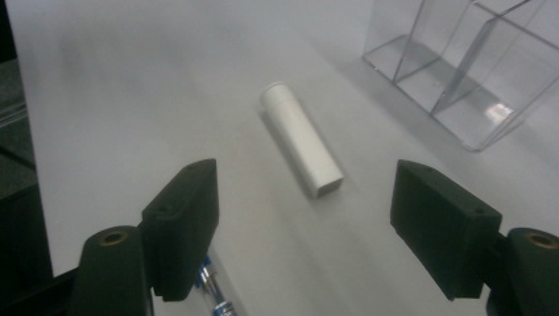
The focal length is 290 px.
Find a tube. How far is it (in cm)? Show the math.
Location: (302, 140)
Edge pixels: (287, 145), (315, 130)
Span in the image = sqrt((315 - 287)^2 + (145 - 130)^2) = 32 px
True span ≈ 2.1 cm
Distance = focal length * true span / span in the image = 290 * 2.1 / 32 = 19.0 cm
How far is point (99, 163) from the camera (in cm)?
21.6
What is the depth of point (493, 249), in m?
0.067
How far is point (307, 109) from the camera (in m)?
0.232
